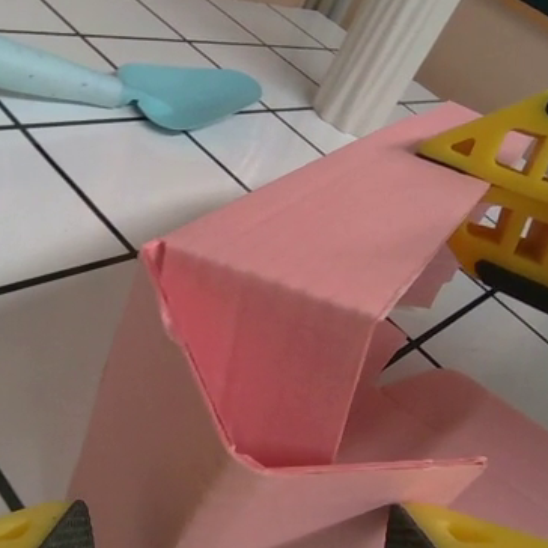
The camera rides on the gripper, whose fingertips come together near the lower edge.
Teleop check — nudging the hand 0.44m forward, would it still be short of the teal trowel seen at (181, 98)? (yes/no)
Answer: no
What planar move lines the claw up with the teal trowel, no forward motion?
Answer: 0.034m left / 0.028m up
